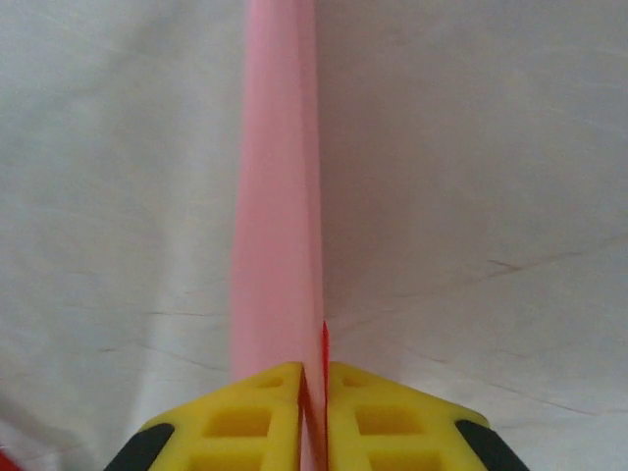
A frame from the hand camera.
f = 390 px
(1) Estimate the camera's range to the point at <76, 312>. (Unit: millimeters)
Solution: 199 mm.
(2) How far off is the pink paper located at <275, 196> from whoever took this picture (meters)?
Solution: 0.148 m.
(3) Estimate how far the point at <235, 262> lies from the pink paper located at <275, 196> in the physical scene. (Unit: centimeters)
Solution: 3.3 cm.
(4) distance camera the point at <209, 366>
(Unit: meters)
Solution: 0.172 m.
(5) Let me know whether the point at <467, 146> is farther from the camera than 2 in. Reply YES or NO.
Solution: YES.
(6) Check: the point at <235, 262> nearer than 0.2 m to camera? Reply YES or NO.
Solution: YES.
